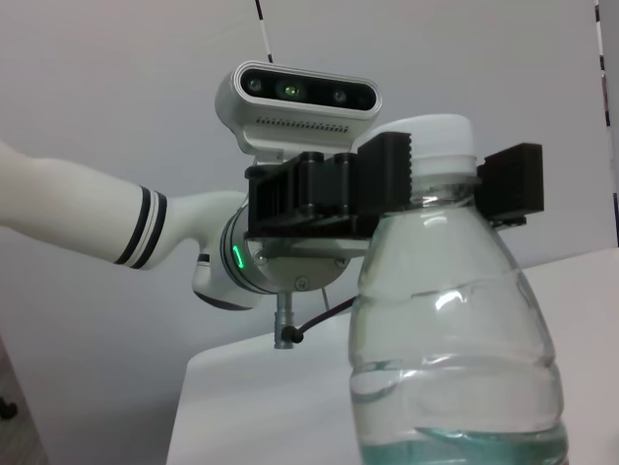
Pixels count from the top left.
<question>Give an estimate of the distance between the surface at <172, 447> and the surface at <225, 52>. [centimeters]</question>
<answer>43.8 cm</answer>
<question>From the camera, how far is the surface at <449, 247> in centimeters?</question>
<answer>21.4 cm</answer>
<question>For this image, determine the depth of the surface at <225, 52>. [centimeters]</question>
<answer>70.6 cm</answer>
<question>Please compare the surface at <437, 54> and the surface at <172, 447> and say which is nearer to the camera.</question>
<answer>the surface at <172, 447></answer>
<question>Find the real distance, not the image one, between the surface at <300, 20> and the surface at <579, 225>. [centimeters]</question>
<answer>44.9 cm</answer>
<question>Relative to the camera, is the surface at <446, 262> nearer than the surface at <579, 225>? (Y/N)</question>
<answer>Y</answer>
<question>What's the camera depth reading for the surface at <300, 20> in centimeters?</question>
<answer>70.6 cm</answer>
